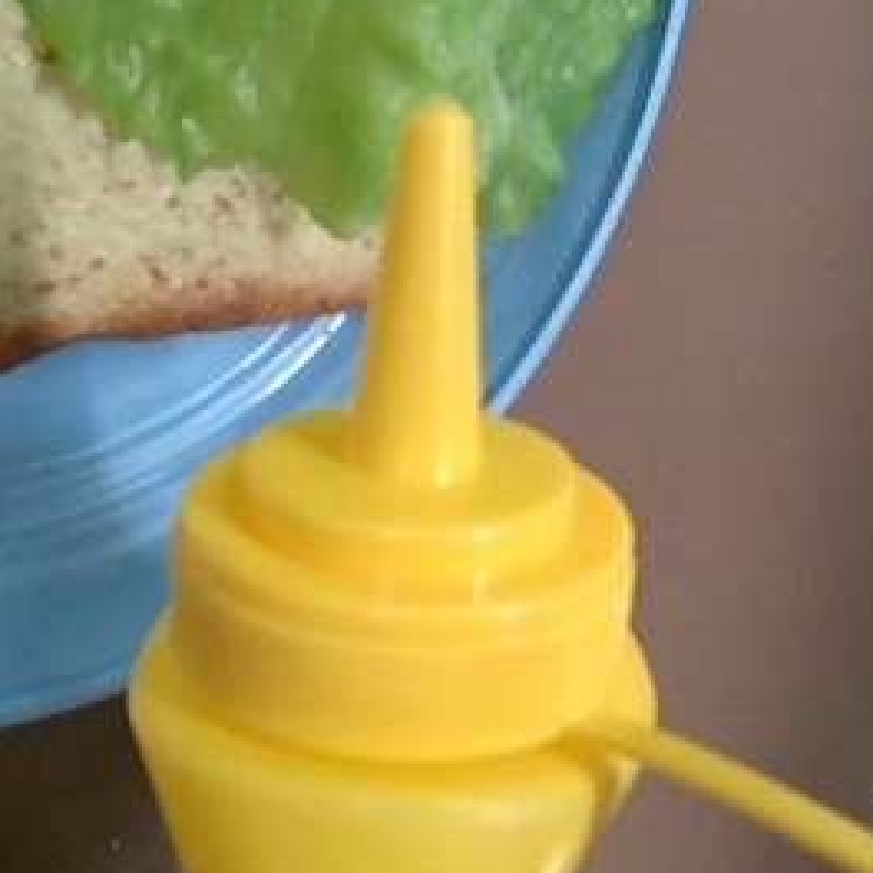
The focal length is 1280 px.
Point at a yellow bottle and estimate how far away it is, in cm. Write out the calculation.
Location: (388, 636)
Endpoints: (172, 578), (615, 800)
Size in pixels = sqrt((615 - 172)^2 + (800 - 578)^2) = 496 px
Actual size ≈ 3.8 cm
Depth = focal length * actual size / size in pixels = 1280 * 3.8 / 496 = 9.8 cm
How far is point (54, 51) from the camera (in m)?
0.127
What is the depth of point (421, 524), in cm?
9.3
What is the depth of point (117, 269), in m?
0.141
